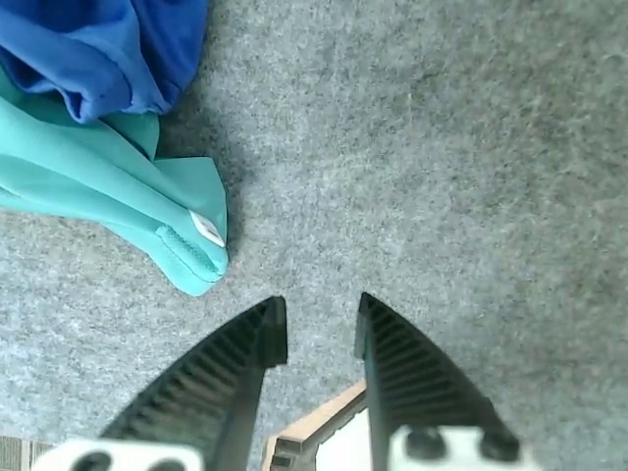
Q: Can you tell me which is farther away, the blue shirt at (99, 50) or the spot at (595, 161)? Answer in a sentence.
A: As for the blue shirt at (99, 50) and the spot at (595, 161), the farther away is the spot at (595, 161).
Q: Along the viewing direction, how far away is the teal shirt at (119, 196)? No need to be exact. Answer in a sentence.
A: The distance from the camera to the teal shirt at (119, 196) is 14 cm.
Q: Which is closer: the spot at (605, 427), the spot at (58, 165)? Answer in a sentence.
A: For the spot at (605, 427) versus the spot at (58, 165), closer to the camera is the spot at (58, 165).
Q: How far is the spot at (583, 269) from where the picture was taken? No need to be exact. Answer in a sentence.
A: From the viewpoint of this photo, the spot at (583, 269) is 21 cm away.
Q: The spot at (199, 213) or the spot at (108, 67), farther from camera? Answer in a sentence.
A: Seen from the camera, of the spot at (199, 213) and the spot at (108, 67) the further one is the spot at (199, 213).
Q: Work out how far the spot at (33, 418) is from the camera's viewpoint. No need to be exact. Answer in a sentence.
A: The range from the camera to the spot at (33, 418) is 24 cm.
